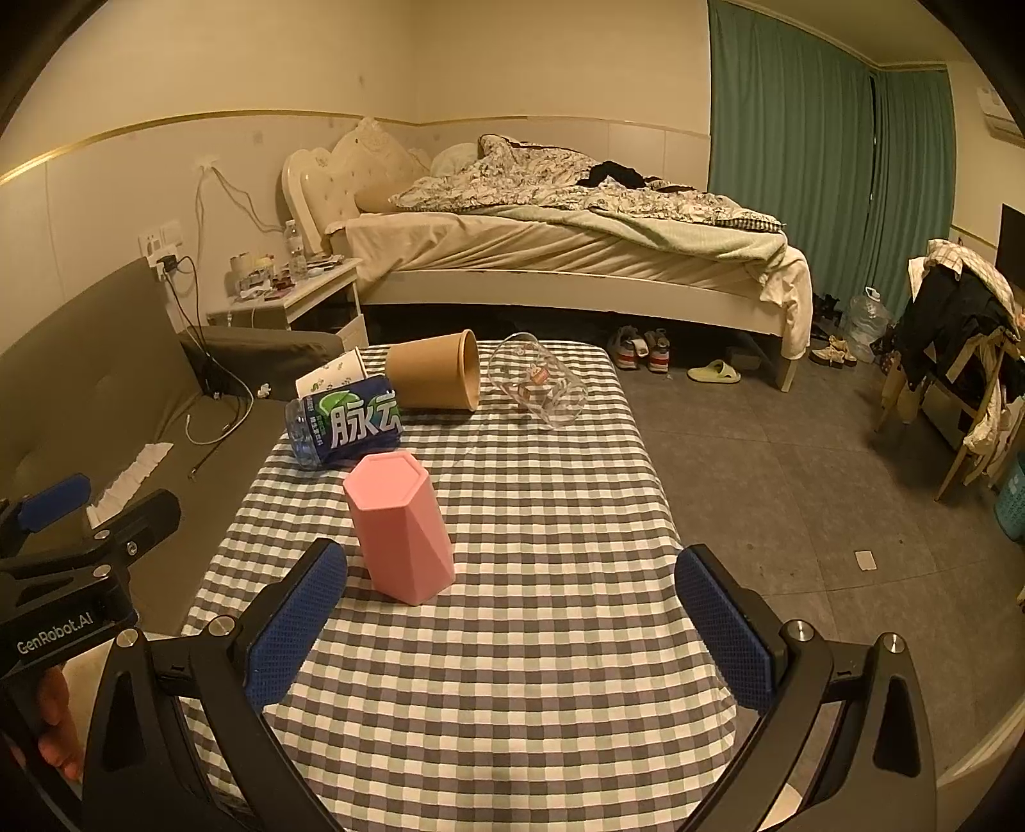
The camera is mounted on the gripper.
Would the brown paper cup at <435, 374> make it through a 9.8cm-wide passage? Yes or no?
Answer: Yes
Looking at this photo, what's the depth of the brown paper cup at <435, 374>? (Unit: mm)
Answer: About 390mm
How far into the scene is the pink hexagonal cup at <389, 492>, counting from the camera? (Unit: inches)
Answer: About 8.5in
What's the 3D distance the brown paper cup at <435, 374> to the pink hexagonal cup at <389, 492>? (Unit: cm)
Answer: About 19.7cm
